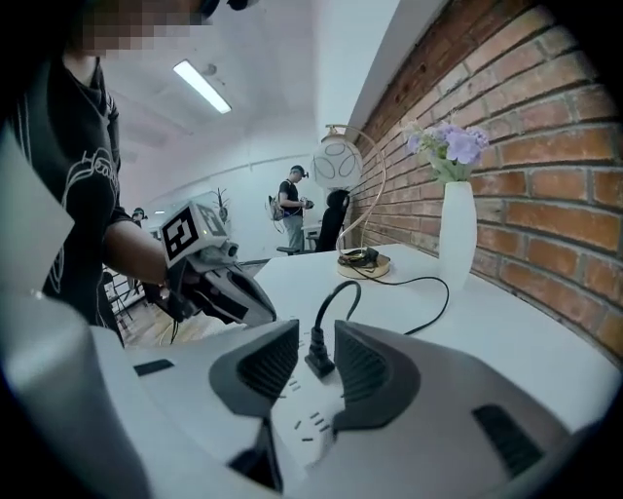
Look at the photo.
nearer item, the spot at x=364, y=318 vs the black plug at x=320, y=359:
The black plug at x=320, y=359.
straight-line distance the black plug at x=320, y=359 to the spot at x=256, y=203:
3244 millimetres.
depth to the spot at x=338, y=253:
608 millimetres.
lens-to-spot at x=308, y=341 distance:
191 millimetres.
the spot at x=243, y=195 depth:
2885 millimetres.
the spot at x=213, y=226 range from camera:
181 millimetres.
the spot at x=263, y=183 range from camera:
2837 millimetres.
